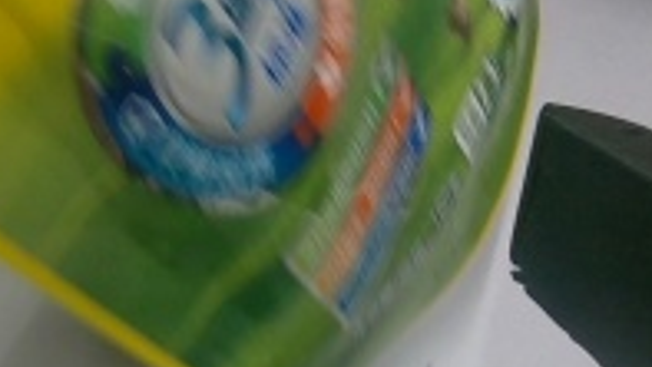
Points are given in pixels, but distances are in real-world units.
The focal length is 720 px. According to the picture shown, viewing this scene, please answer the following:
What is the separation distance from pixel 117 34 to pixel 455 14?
64mm

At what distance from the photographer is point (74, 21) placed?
70 millimetres

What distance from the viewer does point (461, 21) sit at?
0.402 ft

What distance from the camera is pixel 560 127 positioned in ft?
0.303

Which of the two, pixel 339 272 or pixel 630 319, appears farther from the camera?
pixel 339 272

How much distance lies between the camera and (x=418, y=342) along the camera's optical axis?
0.160m

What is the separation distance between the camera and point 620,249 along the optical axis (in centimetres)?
8.6

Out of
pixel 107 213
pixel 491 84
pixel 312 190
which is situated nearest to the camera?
pixel 107 213

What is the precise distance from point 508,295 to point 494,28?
0.072 metres

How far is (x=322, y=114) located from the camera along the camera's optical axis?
99 millimetres

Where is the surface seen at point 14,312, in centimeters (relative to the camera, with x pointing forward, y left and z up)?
(12.3, 5.6, -2.4)

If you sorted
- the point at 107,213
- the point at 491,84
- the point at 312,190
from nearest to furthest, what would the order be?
the point at 107,213 < the point at 312,190 < the point at 491,84

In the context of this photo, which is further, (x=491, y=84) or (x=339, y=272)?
(x=491, y=84)

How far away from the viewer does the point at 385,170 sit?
113mm

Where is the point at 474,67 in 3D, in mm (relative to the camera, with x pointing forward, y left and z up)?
(128, -24, 20)

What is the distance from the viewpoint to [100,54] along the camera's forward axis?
0.073 m

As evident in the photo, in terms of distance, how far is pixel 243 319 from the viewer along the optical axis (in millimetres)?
99

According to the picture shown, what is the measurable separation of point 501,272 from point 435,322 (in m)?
0.026

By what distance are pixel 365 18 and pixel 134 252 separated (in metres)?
0.046

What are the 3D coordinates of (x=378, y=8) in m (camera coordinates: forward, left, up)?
(0.104, -0.007, 0.025)

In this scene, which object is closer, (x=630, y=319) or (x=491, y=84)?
(x=630, y=319)

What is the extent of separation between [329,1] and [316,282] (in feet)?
0.130
